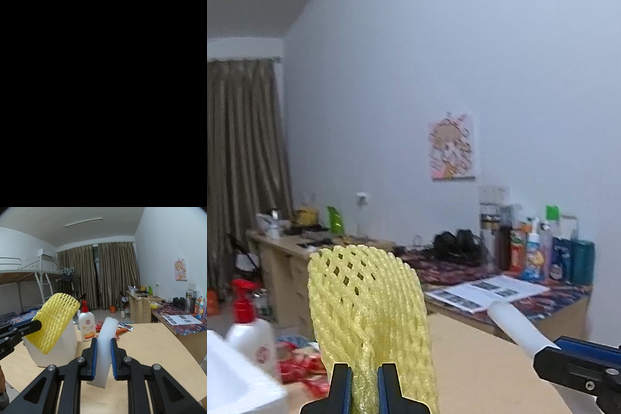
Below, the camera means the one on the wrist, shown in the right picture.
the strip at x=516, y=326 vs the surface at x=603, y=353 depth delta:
37 mm
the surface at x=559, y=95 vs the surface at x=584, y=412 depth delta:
996 mm
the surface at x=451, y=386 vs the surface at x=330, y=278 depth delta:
331 mm
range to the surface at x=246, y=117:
3365 mm
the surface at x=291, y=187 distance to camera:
3562 mm
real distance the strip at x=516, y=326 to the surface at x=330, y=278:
133 mm
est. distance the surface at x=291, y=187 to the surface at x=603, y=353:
3702 mm
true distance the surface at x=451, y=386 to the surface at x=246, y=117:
3692 mm
